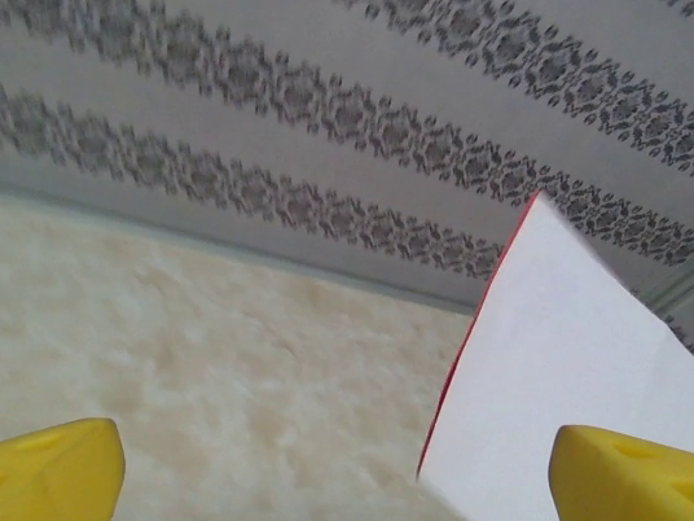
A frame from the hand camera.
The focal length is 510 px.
Can you tell me whether the spot at pixel x=343, y=320 or the spot at pixel x=201, y=20 is closer to the camera? Use a full sentence.
Of the spot at pixel x=343, y=320 and the spot at pixel x=201, y=20, nearest the camera position is the spot at pixel x=201, y=20.
Estimate the distance between the camera and the spot at pixel x=373, y=498. (in cm) Use a full sentence.
From where the picture was taken, the spot at pixel x=373, y=498 is about 48.5 cm away.
Compute the depth of the spot at pixel x=268, y=56 in camera coordinates. (in cm) Use a full sentence.
The photo places the spot at pixel x=268, y=56 at a depth of 49.5 cm.
Relative to the spot at pixel x=541, y=462, how far back does the spot at pixel x=246, y=166 sit? (in cm) Use a full sentence.
The distance from the camera to the spot at pixel x=246, y=166 minus the distance to the spot at pixel x=541, y=462 comes out to 40.3 cm.
Tell me how far into the scene the spot at pixel x=446, y=9 sits, measured from the camera. (in cm) Use a full sentence.
The camera sees the spot at pixel x=446, y=9 at a depth of 49.1 cm.
